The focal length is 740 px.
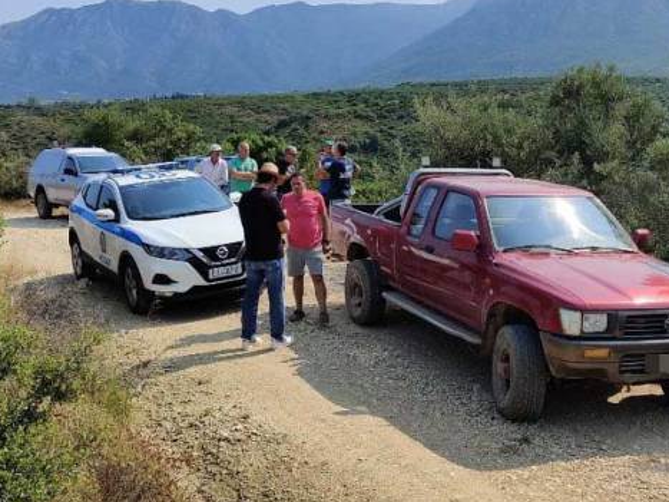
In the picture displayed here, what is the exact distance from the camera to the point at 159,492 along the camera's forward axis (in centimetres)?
502

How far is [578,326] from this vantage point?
5.45 m

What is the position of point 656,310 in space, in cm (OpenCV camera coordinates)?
(229, 41, 550)

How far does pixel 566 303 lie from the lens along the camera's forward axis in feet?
17.9

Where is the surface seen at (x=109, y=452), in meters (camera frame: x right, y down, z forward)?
(-1.65, 1.47, 5.46)

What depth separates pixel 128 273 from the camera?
937 centimetres

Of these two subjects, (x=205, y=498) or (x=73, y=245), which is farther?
(x=73, y=245)

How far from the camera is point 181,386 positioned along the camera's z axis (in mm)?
6936

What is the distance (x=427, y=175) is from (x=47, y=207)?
515 inches

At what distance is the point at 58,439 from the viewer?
446 cm

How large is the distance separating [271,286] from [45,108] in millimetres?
71245

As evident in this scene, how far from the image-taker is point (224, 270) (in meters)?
9.06

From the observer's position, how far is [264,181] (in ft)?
24.8

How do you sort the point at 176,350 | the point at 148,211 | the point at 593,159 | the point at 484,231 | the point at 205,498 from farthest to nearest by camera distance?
the point at 593,159 → the point at 148,211 → the point at 176,350 → the point at 484,231 → the point at 205,498

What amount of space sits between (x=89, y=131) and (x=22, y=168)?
328 cm

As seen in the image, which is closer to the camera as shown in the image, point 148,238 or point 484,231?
point 484,231

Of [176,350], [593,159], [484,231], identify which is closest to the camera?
[484,231]

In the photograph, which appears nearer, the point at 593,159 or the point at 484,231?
the point at 484,231

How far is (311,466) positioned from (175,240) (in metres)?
4.36

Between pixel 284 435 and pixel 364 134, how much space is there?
43579mm

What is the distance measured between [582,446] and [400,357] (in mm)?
2297

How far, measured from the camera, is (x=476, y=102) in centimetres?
1920

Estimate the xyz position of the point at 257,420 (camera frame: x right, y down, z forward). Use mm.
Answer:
(-633, 1363, 6091)
